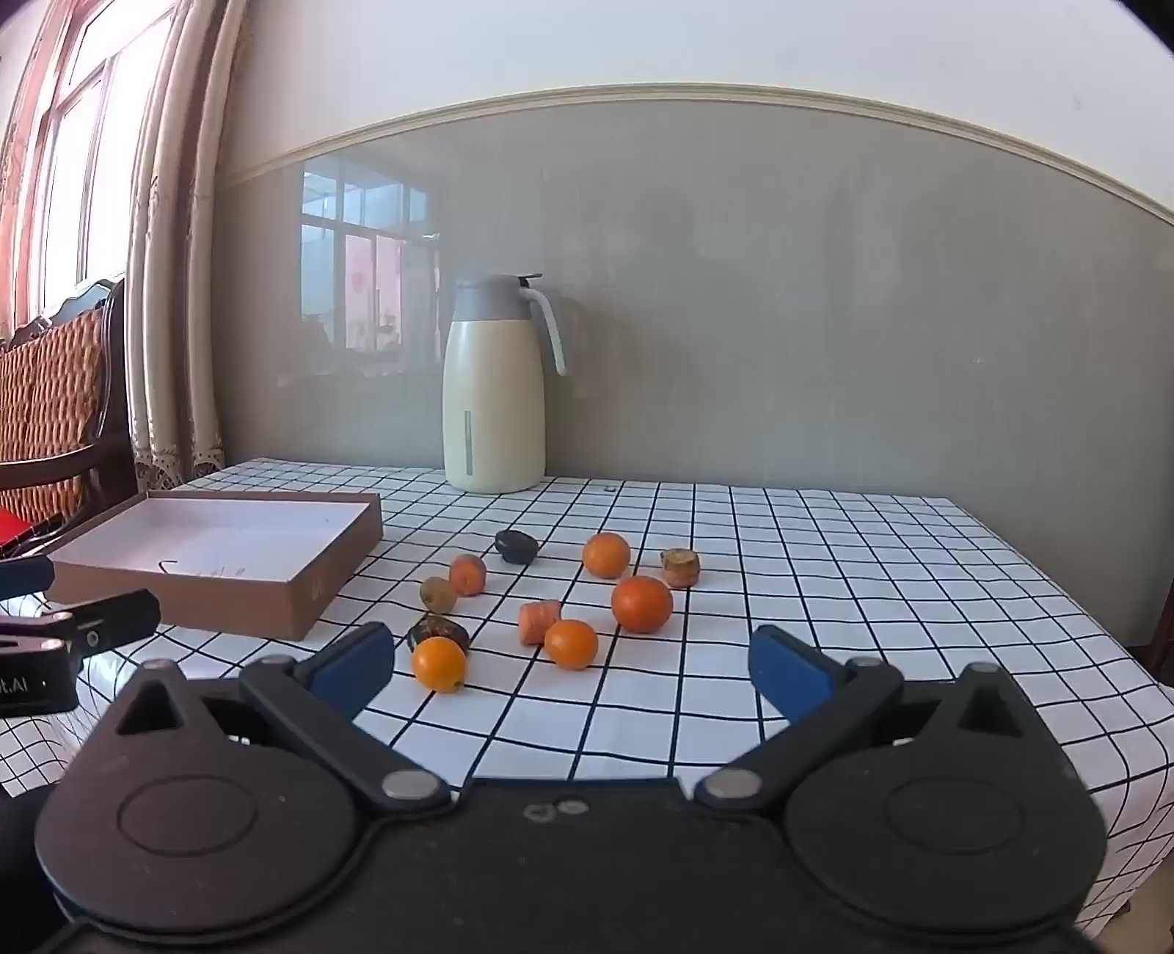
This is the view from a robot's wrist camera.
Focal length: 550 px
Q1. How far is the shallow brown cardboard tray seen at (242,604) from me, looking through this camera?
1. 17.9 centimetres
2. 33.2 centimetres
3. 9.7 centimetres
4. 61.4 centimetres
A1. 2.

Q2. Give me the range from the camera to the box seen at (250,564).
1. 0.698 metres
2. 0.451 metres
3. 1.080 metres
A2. 2.

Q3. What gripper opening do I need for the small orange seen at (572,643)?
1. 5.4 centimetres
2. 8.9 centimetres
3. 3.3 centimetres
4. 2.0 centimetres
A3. 3.

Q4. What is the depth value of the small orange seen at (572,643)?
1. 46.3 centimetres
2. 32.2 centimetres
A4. 2.

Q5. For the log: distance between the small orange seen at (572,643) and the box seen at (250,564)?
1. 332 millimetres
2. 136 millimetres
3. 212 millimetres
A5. 1.

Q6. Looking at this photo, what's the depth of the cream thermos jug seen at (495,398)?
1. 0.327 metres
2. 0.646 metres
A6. 2.

